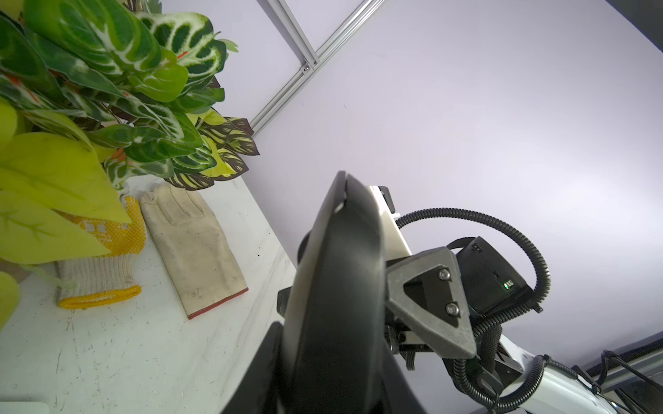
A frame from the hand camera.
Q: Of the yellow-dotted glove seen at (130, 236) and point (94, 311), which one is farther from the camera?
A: The yellow-dotted glove seen at (130, 236)
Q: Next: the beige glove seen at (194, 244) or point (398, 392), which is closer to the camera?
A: Point (398, 392)
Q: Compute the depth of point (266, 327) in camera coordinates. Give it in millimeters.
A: 468 mm
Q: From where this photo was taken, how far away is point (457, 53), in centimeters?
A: 60.9 cm
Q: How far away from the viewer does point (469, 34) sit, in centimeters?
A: 59.8 cm
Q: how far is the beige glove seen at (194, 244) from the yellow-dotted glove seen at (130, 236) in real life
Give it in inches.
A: 3.8 in
